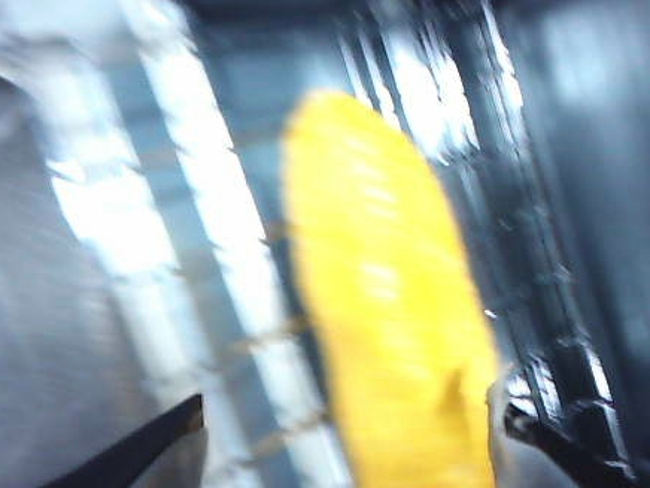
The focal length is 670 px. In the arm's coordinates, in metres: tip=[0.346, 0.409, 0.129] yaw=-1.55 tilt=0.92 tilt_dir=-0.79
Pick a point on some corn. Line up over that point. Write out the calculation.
Corn: at (386, 376)
Where the gripper would land: (103, 414)
Offset right in the picture ≈ 0.029 m
Offset up in the picture ≈ 0.009 m
Picture right, in the arm's axes = (cos(yaw), sin(yaw)) = (cos(-1.55), sin(-1.55)) = (0.021, -1.000)
Picture up, in the arm's axes = (-sin(yaw), cos(yaw)) = (1.000, 0.021)
Move = offset right × picture right + offset up × picture up = 0.029 × (0.021, -1.000) + 0.009 × (1.000, 0.021) = (0.010, -0.029) m
Target = tip + move = (0.346, 0.409) + (0.010, -0.029) = (0.356, 0.380) m
Length of the move = √(0.010² + (-0.029)²) = 0.031 m
Lined up before the move (within 0.02 m)? 0.031 ≥ 0.02, so no
